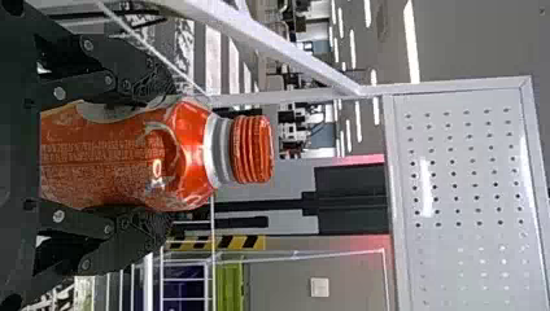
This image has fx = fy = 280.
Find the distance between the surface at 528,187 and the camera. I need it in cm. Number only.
35.1

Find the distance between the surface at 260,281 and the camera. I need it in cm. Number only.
200.3

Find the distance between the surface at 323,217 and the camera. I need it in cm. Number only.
132.8

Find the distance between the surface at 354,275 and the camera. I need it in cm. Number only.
188.3

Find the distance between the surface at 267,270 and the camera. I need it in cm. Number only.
200.4

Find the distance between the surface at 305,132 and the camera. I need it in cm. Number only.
816.7

